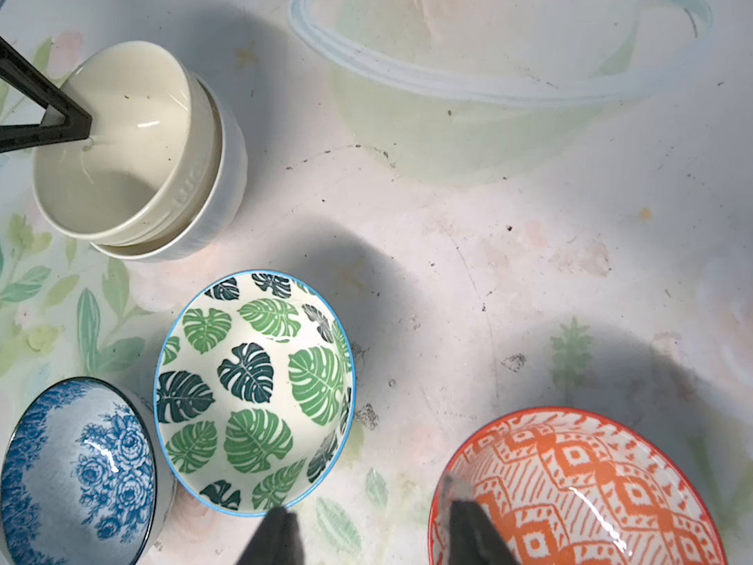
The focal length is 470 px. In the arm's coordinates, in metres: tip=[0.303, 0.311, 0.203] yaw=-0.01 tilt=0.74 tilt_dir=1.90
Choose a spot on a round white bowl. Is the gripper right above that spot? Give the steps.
Round white bowl: pixel (228, 187)
Spot straight below the gripper: (457, 421)
Gap right in the image ≈ -0.125 m
Gap up in the image ≈ 0.126 m
Image right, in the arm's axes = (cos(yaw), sin(yaw)) = (cos(-0.01), sin(-0.01)) = (1.000, -0.010)
Image up, in the arm's axes = (-sin(yaw), cos(yaw)) = (0.010, 1.000)
Move = gap right * image right + gap up * image up = -0.125 * (1.000, -0.010) + 0.126 * (0.010, 1.000) = (-0.124, 0.127) m
Goal = tip + move = (0.303, 0.311) + (-0.124, 0.127) = (0.179, 0.438) m
Distance to move = sqrt((-0.124)^2 + 0.127^2) = 0.177 m
Lined up (within 0.02 m)? 0.177 >= 0.02, so no
